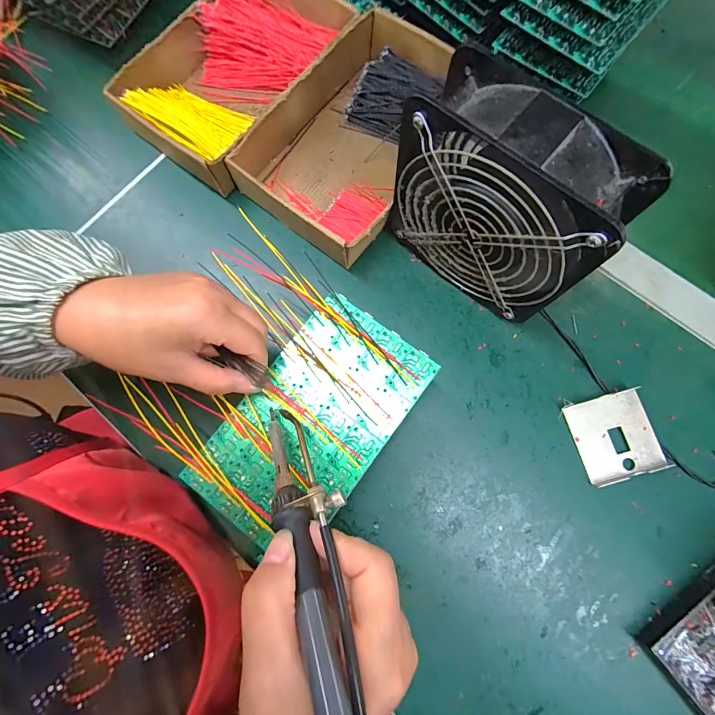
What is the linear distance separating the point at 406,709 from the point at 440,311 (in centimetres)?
31.6

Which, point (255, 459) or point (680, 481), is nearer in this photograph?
point (255, 459)

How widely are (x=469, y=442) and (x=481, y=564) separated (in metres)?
0.10

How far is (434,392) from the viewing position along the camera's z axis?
0.32 metres

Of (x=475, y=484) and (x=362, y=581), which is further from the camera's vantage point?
(x=475, y=484)

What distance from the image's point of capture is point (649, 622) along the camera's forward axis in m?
0.28

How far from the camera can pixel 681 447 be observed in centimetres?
30.4

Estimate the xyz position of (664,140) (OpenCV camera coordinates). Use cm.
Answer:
(33.6, -23.7, 39.0)

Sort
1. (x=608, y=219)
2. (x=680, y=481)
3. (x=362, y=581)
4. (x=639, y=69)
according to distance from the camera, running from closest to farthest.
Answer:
(x=362, y=581) < (x=608, y=219) < (x=680, y=481) < (x=639, y=69)

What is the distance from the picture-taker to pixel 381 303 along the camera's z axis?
1.115 feet

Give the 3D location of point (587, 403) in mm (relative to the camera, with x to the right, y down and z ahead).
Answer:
(198, 40, 307)

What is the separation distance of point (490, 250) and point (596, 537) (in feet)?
0.81

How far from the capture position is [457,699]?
10.61 inches

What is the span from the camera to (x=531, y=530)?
0.29 meters

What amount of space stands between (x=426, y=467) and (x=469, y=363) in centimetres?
10.0

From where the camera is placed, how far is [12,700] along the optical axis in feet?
0.50

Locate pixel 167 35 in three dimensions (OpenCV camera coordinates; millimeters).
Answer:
(-194, -329, 364)

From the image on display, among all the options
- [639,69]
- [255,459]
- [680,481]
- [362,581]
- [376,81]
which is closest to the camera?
[362,581]

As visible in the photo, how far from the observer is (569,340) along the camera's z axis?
32.8cm

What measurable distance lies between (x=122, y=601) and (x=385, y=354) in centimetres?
21.9

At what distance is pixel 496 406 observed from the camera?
1.034ft

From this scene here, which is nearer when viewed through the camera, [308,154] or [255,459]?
[255,459]

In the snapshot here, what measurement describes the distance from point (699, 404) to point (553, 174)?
0.876 ft
